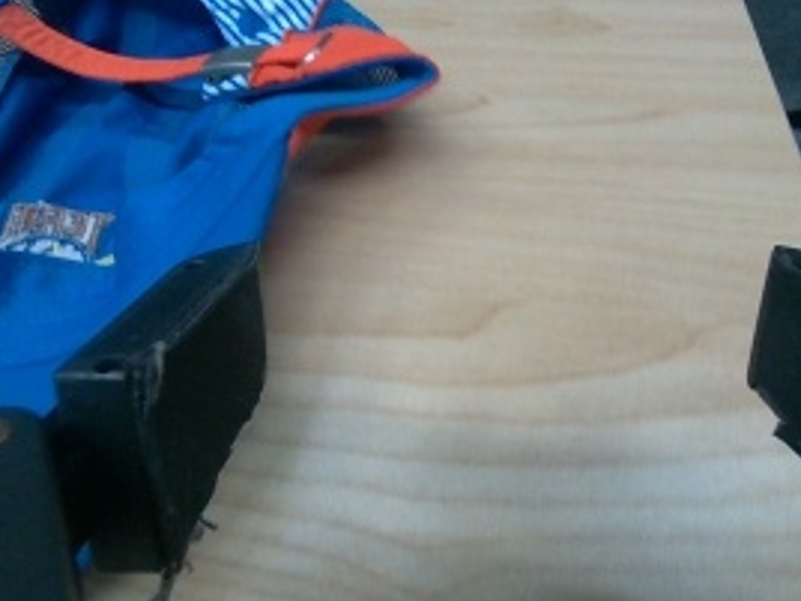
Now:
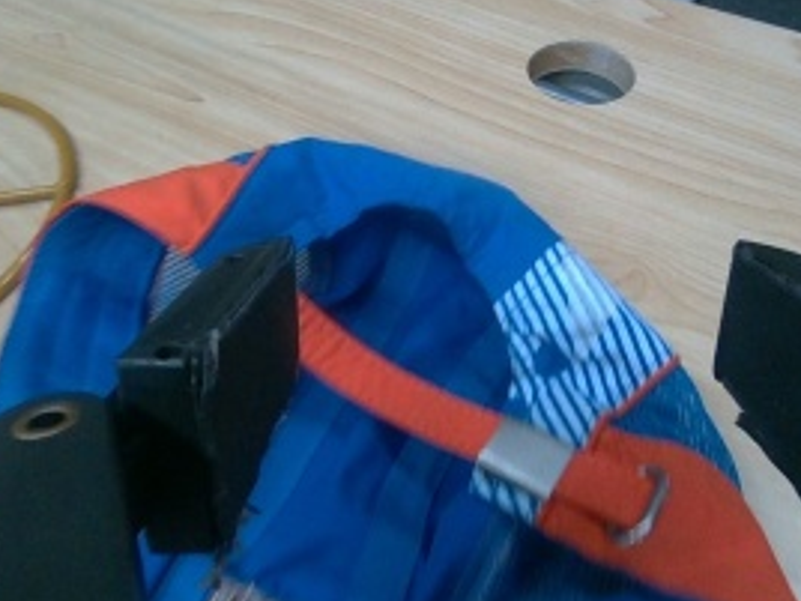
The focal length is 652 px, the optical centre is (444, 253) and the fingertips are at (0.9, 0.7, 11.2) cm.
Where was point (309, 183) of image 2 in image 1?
out of view
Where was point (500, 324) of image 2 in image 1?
[205, 6]
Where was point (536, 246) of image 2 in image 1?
out of view
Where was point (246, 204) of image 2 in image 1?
out of view
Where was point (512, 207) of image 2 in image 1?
out of view
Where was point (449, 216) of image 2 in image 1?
out of view
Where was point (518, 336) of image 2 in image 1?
[221, 11]
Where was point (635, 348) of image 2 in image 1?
out of view
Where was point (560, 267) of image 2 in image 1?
out of view
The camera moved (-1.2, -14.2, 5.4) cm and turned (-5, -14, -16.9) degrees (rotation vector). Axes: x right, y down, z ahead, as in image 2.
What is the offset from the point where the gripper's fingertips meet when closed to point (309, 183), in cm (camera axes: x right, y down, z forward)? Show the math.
In image 1: out of view, so can't triangulate
Estimated depth ~ 19.1 cm
Right of the camera = (x - centre x) * depth / focal length = (309 - 444) * 19.1 / 652 = -4.0 cm
Down from the camera = (y - centre y) * depth / focal length = (183 - 253) * 19.1 / 652 = -2.1 cm
From the fingertips = (right, down, depth) - fingertips = (-4.0, -2.1, 19.1) - (0.9, 0.7, 11.2) = (-4.9, -2.8, 7.9) cm
Is that point where the fingertips would close? no
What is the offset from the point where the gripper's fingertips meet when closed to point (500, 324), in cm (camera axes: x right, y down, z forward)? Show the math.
In image 1: (205, 6)
Lens distortion: small
With the camera's turn undone = (205, 6) rotated by (5, 14, 16.9) degrees = (454, -85)
Parallax in y = -85 - 324 = -409 px
Pixels from centre = -85 - 253 = -338 px
Depth = (focal length * move down - pixels from centre * move ahead) / parallax = (652 * (-14.2) - (-338) * 5.4) / (-409) = (-9258.4 - (-1825.2)) / (-409) = -7433.2 / (-409) = 18.2 cm
Right of the camera = (x - centre x) * depth / focal length = (500 - 444) * 18.2 / 652 = 1.6 cm
Down from the camera = (y - centre y) * depth / focal length = (324 - 253) * 18.2 / 652 = 2.0 cm
From the fingertips = (right, down, depth) - fingertips = (1.6, 2.0, 18.2) - (0.9, 0.7, 11.2) = (0.7, 1.3, 7.0) cm
Is that point where the fingertips would close? no
